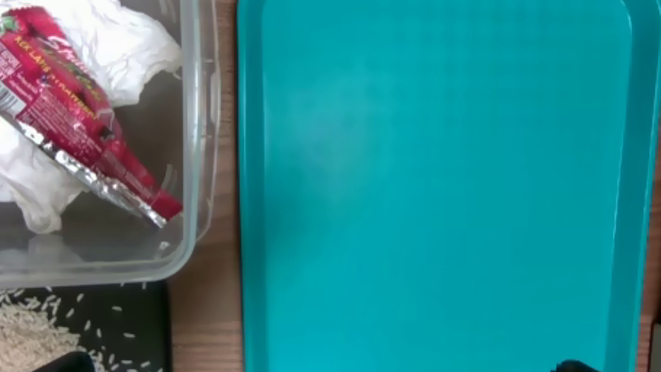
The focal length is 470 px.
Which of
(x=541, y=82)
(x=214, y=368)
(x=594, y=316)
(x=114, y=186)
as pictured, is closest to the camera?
(x=114, y=186)

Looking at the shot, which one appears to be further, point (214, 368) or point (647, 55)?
point (647, 55)

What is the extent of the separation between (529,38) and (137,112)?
26.7 centimetres

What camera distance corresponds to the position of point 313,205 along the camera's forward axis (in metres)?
0.318

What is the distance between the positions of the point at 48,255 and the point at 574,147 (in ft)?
1.155

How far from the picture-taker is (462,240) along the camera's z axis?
34.2 cm

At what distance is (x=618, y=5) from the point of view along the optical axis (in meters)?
0.349

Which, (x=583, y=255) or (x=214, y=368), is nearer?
(x=214, y=368)

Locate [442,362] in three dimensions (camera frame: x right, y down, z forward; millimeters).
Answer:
(84, 132, 348)

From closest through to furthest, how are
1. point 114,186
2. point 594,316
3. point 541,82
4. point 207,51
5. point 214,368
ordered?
point 114,186
point 207,51
point 214,368
point 541,82
point 594,316

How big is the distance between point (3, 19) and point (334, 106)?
189 millimetres

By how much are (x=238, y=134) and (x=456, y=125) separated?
15.0 centimetres

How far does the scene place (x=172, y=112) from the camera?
28.2 centimetres

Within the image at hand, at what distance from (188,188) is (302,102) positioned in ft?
0.420

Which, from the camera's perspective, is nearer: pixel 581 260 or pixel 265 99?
pixel 265 99

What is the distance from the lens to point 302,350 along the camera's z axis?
326mm

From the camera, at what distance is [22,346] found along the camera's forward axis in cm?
28.6

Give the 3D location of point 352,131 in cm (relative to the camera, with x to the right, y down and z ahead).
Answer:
(1.4, -3.6, 31.9)

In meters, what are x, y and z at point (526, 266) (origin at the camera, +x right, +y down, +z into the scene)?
(0.147, 0.061, 0.353)

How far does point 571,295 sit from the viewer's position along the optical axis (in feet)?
1.192

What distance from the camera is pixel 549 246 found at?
35.6 centimetres

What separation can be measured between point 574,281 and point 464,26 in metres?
0.209

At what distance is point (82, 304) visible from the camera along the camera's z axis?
293 millimetres
